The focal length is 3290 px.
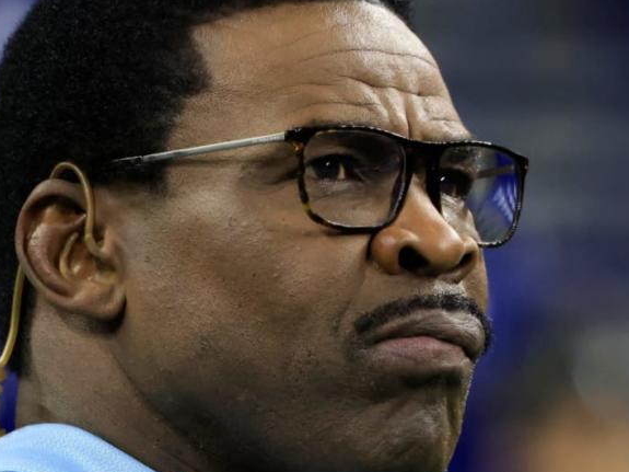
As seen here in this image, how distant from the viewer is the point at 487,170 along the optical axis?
4631 mm

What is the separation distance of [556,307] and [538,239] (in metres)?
2.12

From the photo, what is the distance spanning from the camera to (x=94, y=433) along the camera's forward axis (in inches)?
164

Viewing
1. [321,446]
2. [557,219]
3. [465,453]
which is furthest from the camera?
[557,219]

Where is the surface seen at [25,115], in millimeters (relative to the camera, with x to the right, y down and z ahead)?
(-390, -162, 4434)

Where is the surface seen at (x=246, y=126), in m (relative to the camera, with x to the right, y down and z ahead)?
(-0.09, -0.14, 4.16)

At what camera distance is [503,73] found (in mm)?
14283

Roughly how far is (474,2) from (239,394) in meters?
10.6

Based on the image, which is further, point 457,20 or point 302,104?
point 457,20

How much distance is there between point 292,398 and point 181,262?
233mm

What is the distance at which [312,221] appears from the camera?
4067 millimetres

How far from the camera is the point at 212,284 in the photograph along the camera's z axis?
4042 millimetres

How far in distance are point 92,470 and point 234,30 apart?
2.24 ft

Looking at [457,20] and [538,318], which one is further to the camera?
[457,20]

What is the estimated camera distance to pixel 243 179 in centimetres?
411

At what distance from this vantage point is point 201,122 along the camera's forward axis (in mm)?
4171

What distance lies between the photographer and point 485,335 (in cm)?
427

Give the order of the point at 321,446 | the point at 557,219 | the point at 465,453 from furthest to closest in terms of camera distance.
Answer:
the point at 557,219, the point at 465,453, the point at 321,446

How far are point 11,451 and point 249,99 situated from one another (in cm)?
58

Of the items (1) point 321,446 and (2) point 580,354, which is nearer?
(1) point 321,446

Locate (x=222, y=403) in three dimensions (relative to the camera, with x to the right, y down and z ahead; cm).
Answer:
(-11, 20, 403)

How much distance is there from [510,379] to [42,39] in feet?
18.9

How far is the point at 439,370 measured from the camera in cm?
406
